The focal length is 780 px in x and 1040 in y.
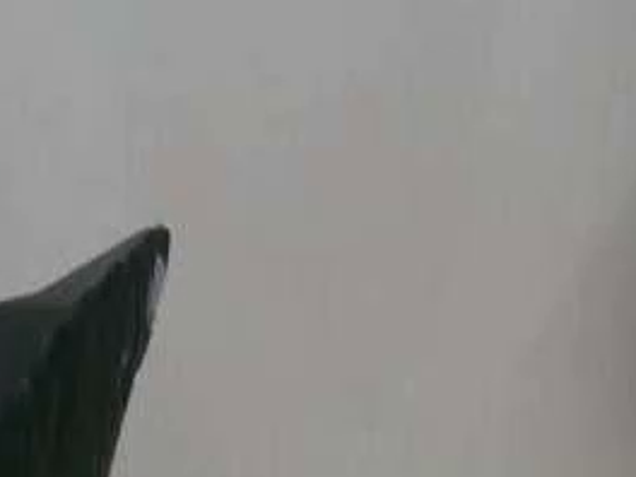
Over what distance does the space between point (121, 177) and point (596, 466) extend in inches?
10.79

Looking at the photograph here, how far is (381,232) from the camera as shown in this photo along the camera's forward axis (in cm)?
40.0

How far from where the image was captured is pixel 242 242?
0.417m

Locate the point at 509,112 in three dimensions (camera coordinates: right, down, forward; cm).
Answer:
(9.4, -4.6, 37.9)

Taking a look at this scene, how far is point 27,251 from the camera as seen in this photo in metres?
0.444

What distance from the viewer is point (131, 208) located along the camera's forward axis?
427 mm

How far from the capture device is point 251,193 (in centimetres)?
41.3

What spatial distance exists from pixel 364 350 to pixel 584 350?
0.368ft

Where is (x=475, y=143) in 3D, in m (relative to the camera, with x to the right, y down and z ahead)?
(0.079, -0.035, 0.384)

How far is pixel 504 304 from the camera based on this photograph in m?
0.390

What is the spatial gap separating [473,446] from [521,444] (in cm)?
2.5

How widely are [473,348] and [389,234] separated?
2.42 inches

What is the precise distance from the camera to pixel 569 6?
36.7 cm

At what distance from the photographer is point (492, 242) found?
388 millimetres

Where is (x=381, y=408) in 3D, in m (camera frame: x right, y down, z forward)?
(0.034, 0.068, 0.411)

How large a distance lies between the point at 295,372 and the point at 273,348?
15mm

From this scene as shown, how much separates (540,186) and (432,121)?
5.9 centimetres

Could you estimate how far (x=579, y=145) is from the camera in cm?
37.3
